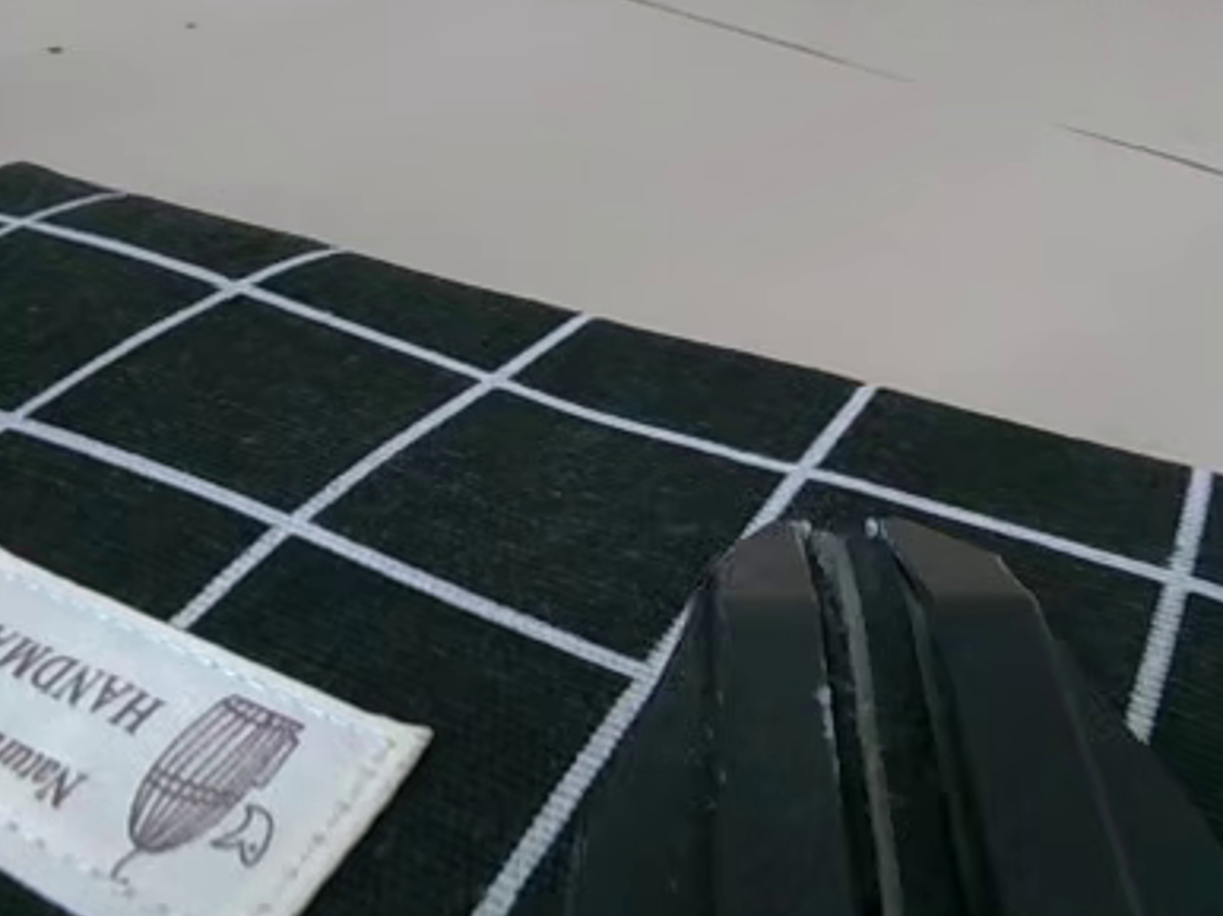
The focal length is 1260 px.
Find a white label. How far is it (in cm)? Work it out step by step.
Location: (90, 755)
Endpoints: (3, 870), (148, 617)
Span in the image = √((148 - 3)² + (870 - 617)²) = 292 px
True span ≈ 2.6 cm
Distance = focal length · true span / span in the image = 1260 · 2.6 / 292 = 11.2 cm
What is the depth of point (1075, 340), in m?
0.18
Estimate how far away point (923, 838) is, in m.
0.06
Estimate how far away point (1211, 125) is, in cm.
23.5
